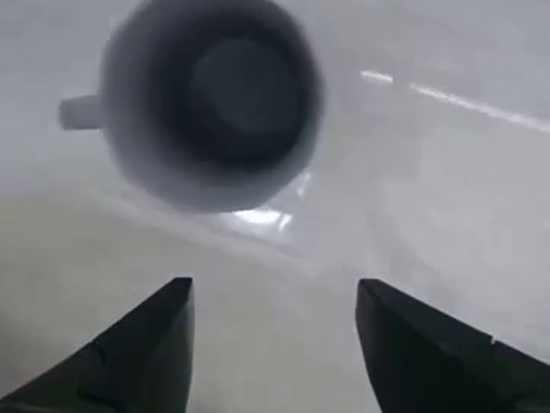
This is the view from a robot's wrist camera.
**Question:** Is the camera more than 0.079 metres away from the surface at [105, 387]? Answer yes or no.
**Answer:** no

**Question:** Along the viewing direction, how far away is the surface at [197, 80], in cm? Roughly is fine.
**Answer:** approximately 29 centimetres

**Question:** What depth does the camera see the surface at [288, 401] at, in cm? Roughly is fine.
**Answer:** approximately 33 centimetres

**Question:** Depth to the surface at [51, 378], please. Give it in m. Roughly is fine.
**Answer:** approximately 0.06 metres

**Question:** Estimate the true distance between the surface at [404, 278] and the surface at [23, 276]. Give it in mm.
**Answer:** approximately 253 millimetres

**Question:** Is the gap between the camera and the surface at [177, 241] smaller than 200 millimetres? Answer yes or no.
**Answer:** no

